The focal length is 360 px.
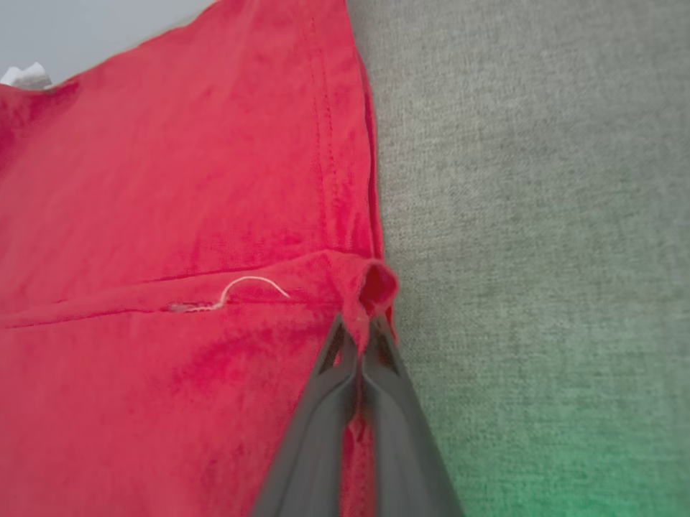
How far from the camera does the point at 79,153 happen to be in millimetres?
196

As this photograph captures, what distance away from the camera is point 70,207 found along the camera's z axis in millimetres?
182

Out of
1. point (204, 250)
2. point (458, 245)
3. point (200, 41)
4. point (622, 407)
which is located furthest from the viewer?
point (200, 41)

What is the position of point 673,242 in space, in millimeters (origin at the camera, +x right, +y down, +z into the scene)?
(81, -4, 83)

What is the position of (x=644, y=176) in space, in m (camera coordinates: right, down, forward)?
(0.079, -0.022, 0.090)

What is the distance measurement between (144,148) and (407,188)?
0.436 ft

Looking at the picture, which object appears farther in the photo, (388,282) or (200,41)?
(200,41)

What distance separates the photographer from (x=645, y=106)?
0.316ft

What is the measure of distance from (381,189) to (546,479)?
8.9 cm

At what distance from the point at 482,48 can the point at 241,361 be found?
0.443 ft

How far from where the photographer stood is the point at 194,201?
5.66 inches

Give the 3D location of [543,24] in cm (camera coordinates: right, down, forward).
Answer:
(6.8, -8.1, 11.8)

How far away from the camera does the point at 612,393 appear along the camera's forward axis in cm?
7.9

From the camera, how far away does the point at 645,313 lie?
81mm

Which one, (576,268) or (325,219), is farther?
(325,219)

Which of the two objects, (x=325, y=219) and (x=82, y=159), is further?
(x=82, y=159)

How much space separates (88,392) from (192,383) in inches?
2.11

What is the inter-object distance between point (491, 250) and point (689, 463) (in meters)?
0.063

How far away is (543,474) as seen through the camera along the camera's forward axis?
7.9cm

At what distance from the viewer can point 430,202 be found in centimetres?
10.9

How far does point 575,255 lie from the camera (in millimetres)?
90

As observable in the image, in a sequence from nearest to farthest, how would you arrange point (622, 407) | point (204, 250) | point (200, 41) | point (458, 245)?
point (622, 407) < point (458, 245) < point (204, 250) < point (200, 41)

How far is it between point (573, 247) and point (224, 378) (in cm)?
10.9
